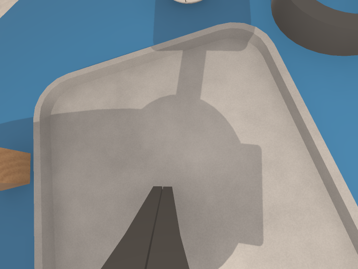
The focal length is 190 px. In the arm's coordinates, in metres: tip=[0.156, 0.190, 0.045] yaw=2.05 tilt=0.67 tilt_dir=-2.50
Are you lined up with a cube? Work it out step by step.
Cube: pixel (14, 168)
Spot straight below the gripper: (165, 191)
Error right in the image ≈ -0.114 m
Error up in the image ≈ 0.014 m
Image right, in the arm's axes = (cos(yaw), sin(yaw)) = (cos(2.05), sin(2.05)) = (-0.461, 0.887)
Image up, in the arm's axes = (-sin(yaw), cos(yaw)) = (-0.887, -0.461)
Move = error right · image right + error up · image up = -0.114 · (-0.461, 0.887) + 0.014 · (-0.887, -0.461) = (0.040, -0.108) m
Goal = tip + move = (0.156, 0.190) + (0.040, -0.108) = (0.196, 0.082) m
Distance to move = √(0.040² + (-0.108)²) = 0.115 m
Lined up (within 0.02 m)? 0.115 ≥ 0.02, so no
